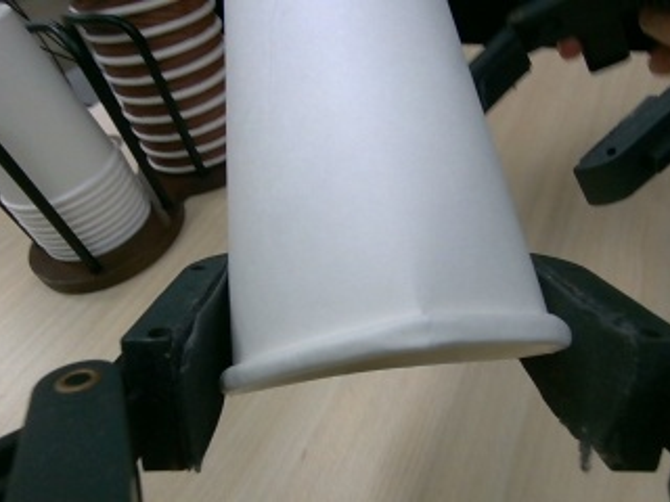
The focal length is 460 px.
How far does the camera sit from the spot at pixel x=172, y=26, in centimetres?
27.5

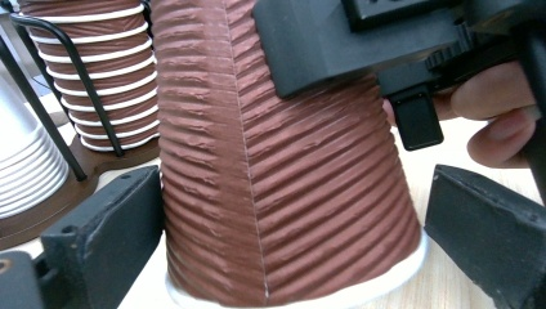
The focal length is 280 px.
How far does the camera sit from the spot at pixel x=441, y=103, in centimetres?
12.4

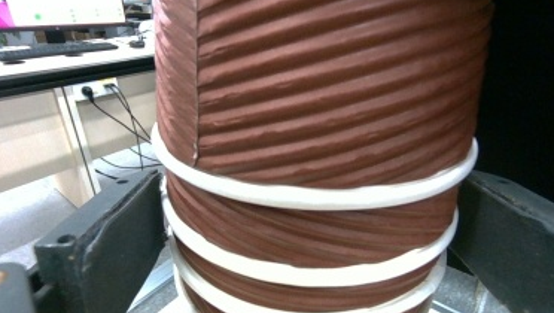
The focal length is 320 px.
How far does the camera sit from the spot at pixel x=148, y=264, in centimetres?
8.7

